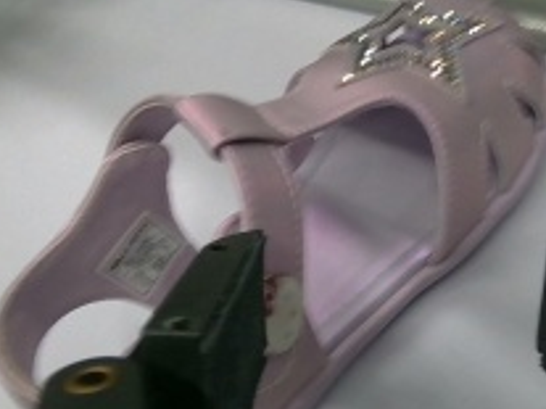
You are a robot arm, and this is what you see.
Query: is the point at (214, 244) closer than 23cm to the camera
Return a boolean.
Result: True
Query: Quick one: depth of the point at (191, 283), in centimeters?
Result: 8.1cm
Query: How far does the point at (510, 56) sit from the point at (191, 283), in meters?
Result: 0.120m
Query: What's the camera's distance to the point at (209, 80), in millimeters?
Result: 260mm
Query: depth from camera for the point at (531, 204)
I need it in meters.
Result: 0.160m
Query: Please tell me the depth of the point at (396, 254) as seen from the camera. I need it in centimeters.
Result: 16.9cm
